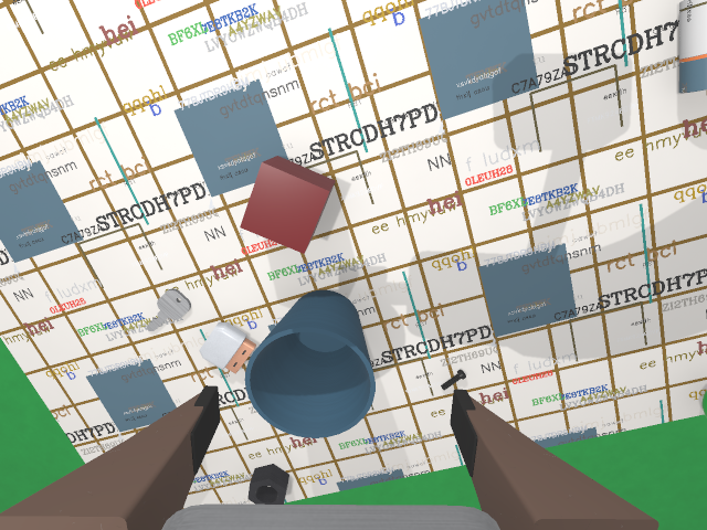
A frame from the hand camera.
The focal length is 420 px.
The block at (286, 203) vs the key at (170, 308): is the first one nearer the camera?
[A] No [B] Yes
B
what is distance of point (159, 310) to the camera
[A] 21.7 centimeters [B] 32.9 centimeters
B
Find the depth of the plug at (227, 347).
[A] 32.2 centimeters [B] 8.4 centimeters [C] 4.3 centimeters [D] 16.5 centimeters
A
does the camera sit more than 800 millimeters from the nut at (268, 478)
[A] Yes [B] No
B
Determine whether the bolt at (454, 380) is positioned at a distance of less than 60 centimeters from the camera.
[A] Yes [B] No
A
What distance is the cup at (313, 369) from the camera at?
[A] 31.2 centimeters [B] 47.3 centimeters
A
